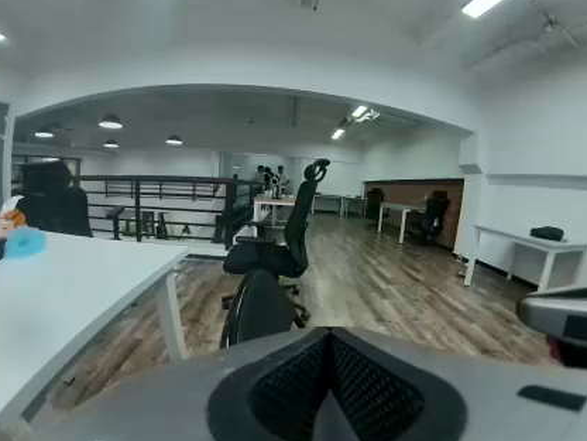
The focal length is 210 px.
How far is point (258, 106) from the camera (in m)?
4.946
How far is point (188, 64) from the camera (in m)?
2.217
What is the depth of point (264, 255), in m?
1.301
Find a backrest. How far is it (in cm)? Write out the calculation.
Location: (292, 232)
Endpoints: (293, 257), (314, 163)
Span in pixels = √((314 - 293)² + (257 - 163)²) = 96 px
Actual span ≈ 68.7 cm
Distance = focal length × actual span / span in pixels = 210 × 68.7 / 96 = 150.3 cm
